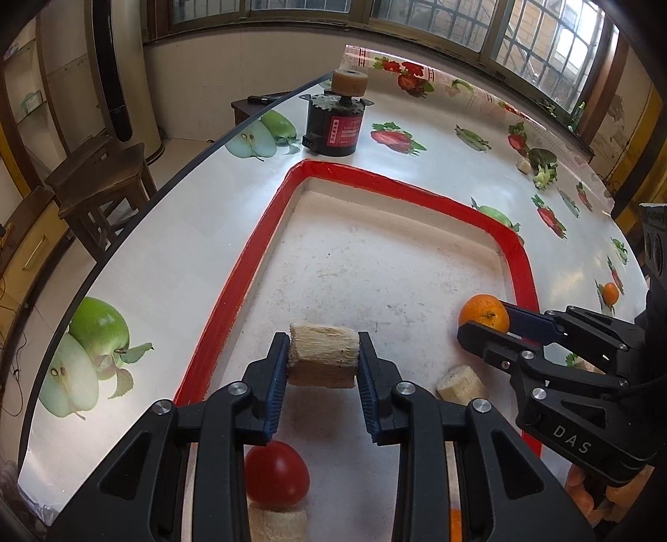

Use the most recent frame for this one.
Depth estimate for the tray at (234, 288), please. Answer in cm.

13.0

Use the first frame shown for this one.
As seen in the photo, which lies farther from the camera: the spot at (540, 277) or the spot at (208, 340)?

spot at (540, 277)

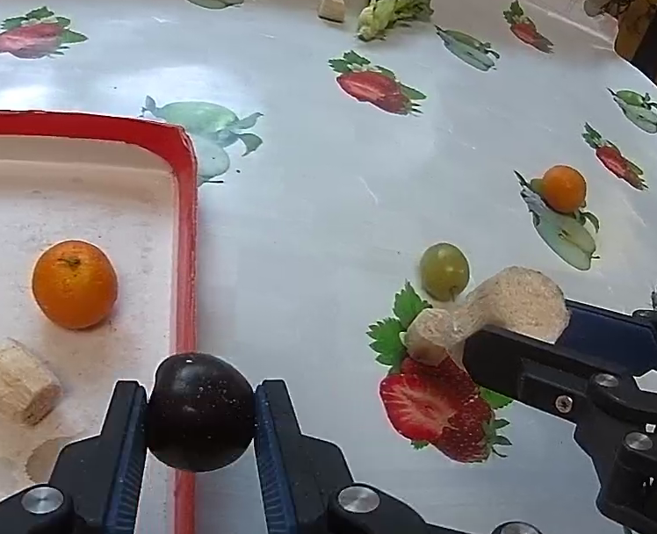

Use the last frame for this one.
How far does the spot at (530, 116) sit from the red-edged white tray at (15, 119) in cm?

43.1

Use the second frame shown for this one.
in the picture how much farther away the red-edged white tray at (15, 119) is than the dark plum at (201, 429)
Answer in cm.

12.7

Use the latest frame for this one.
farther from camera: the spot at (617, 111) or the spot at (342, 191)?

spot at (617, 111)

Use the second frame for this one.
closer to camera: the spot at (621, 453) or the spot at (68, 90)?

spot at (621, 453)

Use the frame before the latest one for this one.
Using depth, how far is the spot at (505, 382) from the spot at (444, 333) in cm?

6.6

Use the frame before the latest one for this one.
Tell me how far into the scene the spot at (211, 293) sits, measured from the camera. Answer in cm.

15.3

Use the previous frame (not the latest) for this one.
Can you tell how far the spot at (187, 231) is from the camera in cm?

16.6

